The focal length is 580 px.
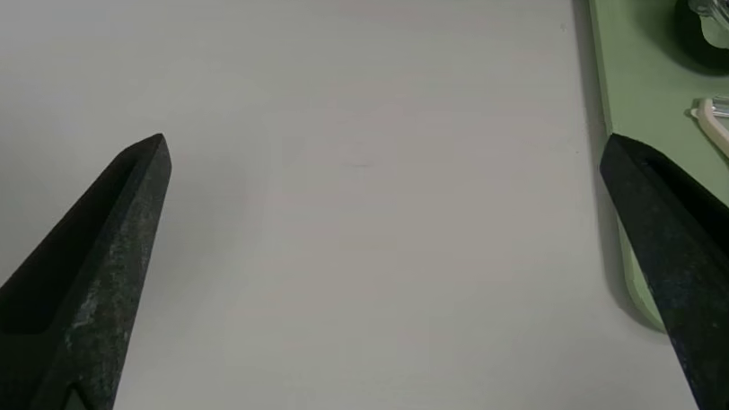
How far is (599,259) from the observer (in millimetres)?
344

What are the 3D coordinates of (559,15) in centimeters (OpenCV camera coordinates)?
(13.1, -12.8, 38.9)

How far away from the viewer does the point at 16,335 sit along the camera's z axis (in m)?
0.072

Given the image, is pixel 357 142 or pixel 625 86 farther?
pixel 625 86

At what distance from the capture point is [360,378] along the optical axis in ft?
1.009

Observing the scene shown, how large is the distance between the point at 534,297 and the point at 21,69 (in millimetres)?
325

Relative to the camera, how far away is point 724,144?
366 millimetres

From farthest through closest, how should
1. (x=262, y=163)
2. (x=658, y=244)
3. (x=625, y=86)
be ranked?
(x=625, y=86), (x=262, y=163), (x=658, y=244)

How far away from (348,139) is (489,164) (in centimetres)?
8.6

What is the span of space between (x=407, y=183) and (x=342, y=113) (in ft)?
0.189

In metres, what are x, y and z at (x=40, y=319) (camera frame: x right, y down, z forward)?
(-0.043, 0.015, 0.075)

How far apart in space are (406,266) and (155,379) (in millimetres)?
144

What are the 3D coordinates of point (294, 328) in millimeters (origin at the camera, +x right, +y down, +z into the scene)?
(-37, 65, 310)

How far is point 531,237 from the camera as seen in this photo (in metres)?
0.341

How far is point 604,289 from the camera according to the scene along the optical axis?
33.9cm

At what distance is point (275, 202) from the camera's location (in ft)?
1.071

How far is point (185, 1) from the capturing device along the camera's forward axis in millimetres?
354

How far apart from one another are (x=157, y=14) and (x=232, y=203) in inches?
5.22

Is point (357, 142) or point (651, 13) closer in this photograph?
point (357, 142)

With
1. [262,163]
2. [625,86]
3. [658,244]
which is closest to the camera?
[658,244]

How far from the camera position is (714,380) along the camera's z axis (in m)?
0.091

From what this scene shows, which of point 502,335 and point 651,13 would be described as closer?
point 502,335

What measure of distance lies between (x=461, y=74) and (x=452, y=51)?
0.054ft
